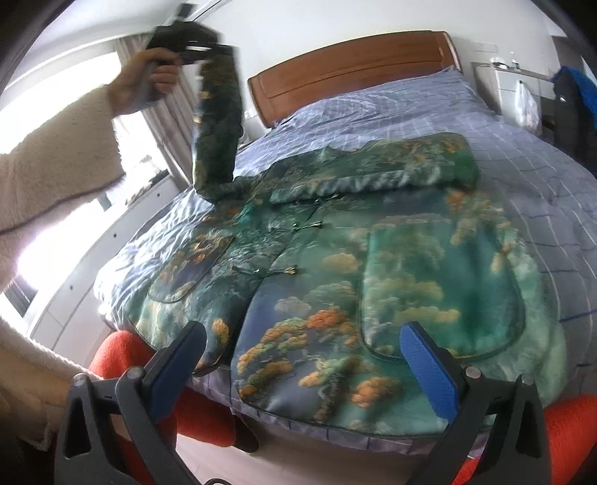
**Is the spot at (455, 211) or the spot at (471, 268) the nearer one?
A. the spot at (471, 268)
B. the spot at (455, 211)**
A

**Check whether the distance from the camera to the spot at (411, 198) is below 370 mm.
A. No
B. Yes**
B

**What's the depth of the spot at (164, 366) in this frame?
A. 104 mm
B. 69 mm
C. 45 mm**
B

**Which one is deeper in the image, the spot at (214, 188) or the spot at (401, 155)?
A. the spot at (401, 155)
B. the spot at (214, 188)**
B

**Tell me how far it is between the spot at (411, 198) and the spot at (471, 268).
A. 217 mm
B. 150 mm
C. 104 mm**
B

